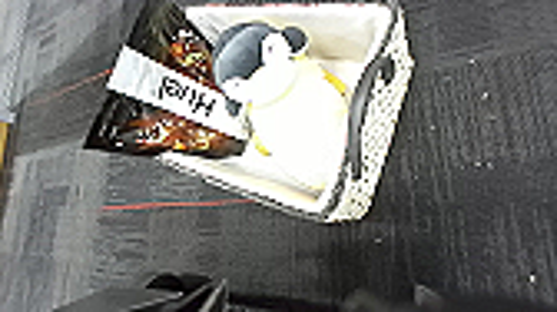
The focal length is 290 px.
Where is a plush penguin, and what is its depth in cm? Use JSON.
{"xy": [276, 84], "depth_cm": 37.6}
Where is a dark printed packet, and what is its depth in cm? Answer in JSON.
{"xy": [137, 127], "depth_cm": 45.3}
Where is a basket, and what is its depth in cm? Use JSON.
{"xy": [353, 61], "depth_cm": 51.0}
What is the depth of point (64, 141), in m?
1.026
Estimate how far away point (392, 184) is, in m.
0.463
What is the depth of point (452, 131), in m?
0.435
